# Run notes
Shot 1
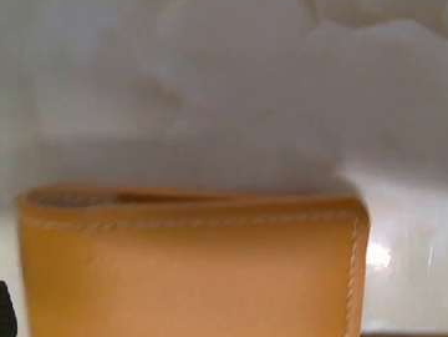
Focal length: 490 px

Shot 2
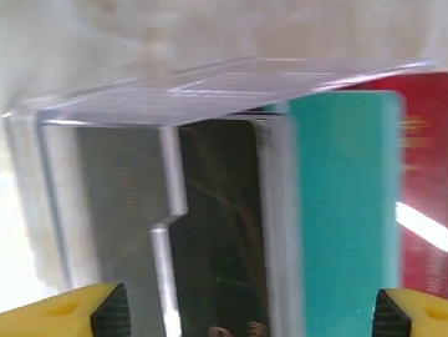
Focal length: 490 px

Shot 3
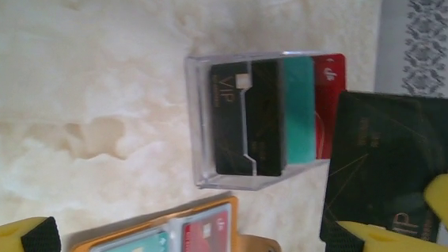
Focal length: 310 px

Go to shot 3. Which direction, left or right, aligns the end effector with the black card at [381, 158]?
Right.
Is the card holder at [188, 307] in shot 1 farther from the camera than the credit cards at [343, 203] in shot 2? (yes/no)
No.
